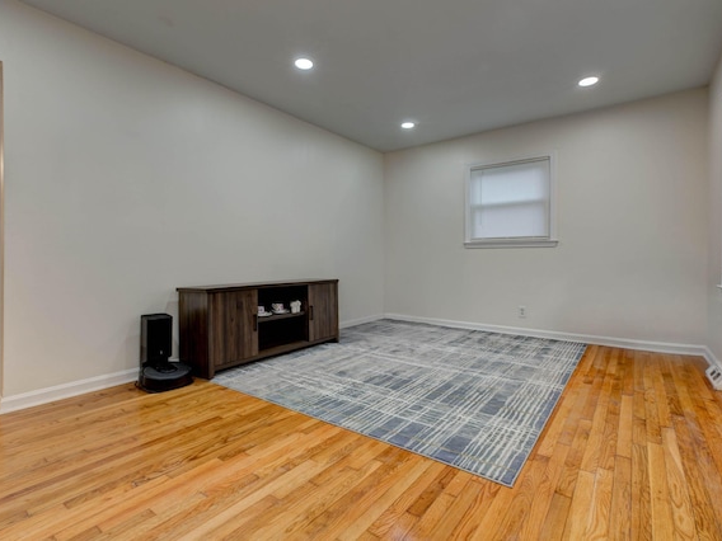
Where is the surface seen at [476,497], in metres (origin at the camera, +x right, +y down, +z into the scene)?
(0.47, 0.92, 1.45)

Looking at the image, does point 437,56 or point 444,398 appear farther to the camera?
point 437,56

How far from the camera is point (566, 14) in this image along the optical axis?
2.43 metres

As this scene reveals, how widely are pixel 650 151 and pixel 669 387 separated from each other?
8.07 feet

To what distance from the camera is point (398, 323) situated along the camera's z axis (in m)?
5.34

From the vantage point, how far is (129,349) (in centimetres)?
291

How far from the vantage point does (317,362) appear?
338cm

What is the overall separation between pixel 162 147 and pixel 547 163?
4095 mm

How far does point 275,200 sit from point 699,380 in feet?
13.7

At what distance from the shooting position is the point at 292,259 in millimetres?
4311

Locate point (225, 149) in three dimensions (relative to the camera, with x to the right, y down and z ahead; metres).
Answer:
(-1.32, -1.19, 3.58)

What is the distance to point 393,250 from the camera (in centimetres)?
564

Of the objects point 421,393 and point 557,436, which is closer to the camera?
point 557,436

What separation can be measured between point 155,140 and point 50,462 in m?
2.40

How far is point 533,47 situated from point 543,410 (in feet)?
8.87

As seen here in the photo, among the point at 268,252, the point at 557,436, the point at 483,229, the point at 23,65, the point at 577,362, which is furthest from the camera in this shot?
the point at 483,229

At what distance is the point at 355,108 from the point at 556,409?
11.4ft

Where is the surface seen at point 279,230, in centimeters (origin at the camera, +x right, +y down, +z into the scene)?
(-93, -46, 415)

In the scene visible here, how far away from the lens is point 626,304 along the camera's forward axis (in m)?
3.81

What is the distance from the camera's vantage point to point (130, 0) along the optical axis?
2.38m

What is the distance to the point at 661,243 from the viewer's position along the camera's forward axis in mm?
3621

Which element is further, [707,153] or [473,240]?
[473,240]

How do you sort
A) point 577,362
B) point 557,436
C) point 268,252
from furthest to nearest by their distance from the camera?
point 268,252
point 577,362
point 557,436
